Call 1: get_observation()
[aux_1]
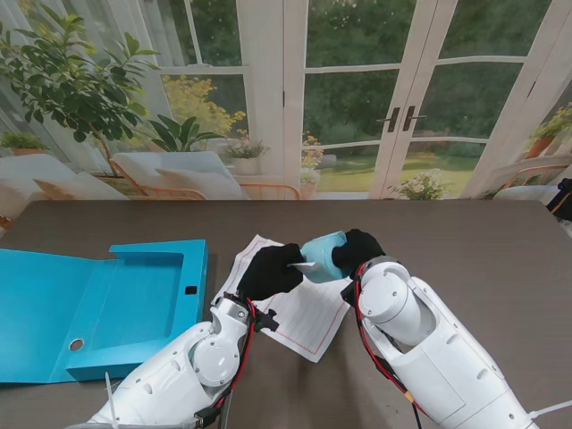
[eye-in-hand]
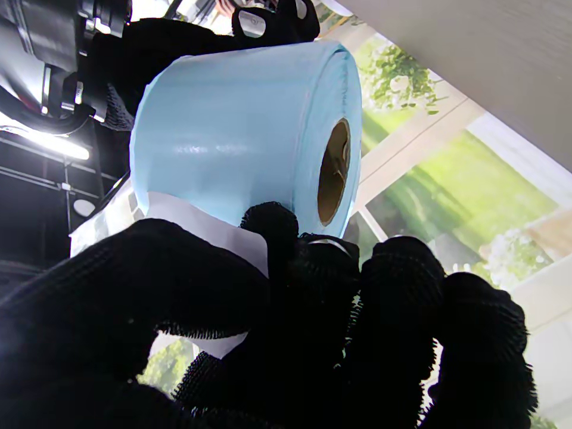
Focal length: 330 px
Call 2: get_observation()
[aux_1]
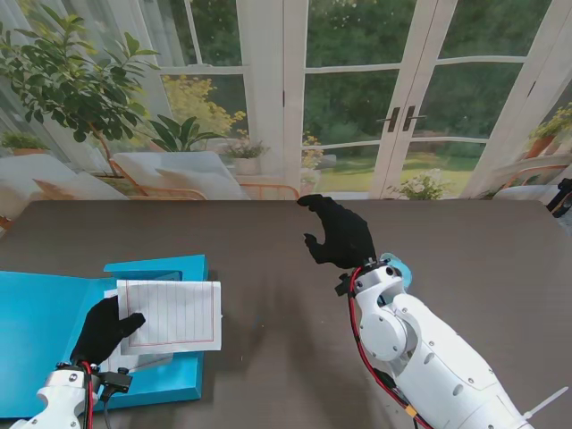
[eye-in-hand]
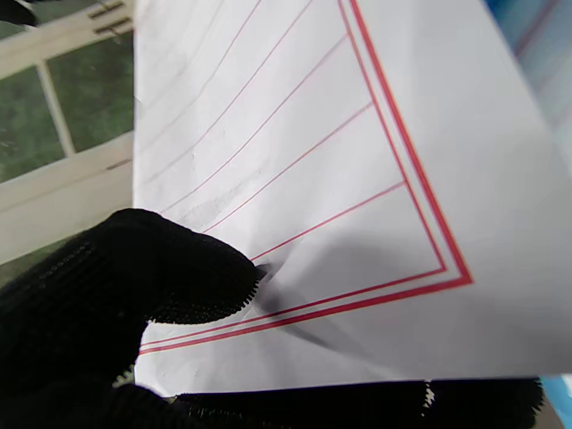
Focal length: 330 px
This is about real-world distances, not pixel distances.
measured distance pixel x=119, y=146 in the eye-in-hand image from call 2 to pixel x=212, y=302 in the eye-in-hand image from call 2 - 55.9 centimeters
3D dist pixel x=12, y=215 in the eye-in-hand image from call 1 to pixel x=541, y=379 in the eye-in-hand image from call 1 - 264.8 centimeters
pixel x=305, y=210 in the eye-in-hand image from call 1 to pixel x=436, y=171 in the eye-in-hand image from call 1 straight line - 42.9 centimeters
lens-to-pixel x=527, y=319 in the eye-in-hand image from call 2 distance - 7.0 centimeters
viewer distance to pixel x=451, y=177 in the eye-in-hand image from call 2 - 8.3 centimeters
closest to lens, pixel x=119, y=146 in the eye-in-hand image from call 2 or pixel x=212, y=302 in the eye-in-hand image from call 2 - Pixel x=212, y=302 in the eye-in-hand image from call 2
